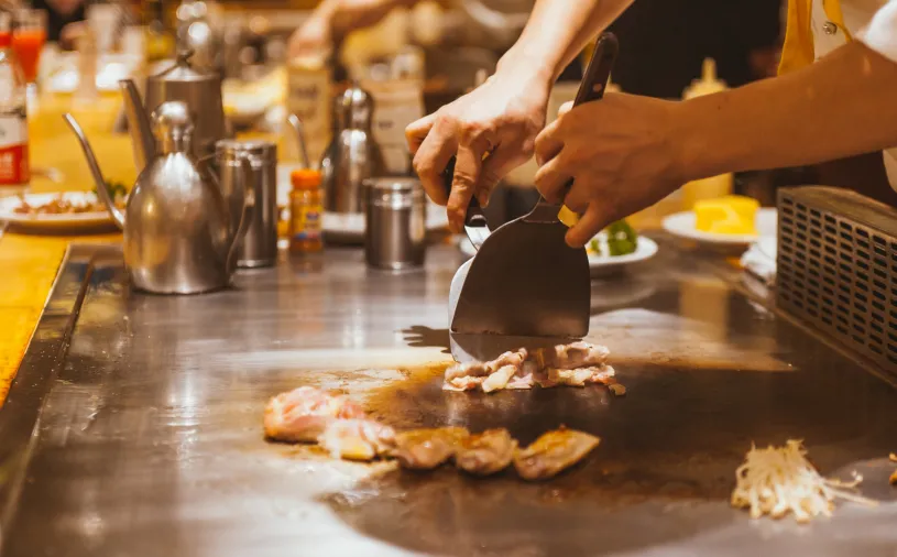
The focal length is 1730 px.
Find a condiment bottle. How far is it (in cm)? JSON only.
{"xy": [711, 182], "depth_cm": 209.4}
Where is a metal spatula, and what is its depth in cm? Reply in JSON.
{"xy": [526, 269], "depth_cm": 141.9}
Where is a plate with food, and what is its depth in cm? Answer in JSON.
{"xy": [605, 249], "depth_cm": 173.7}
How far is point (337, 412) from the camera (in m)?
1.280
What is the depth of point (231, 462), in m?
1.237
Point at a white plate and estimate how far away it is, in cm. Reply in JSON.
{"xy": [597, 261], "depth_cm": 170.4}
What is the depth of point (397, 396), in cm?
135.4
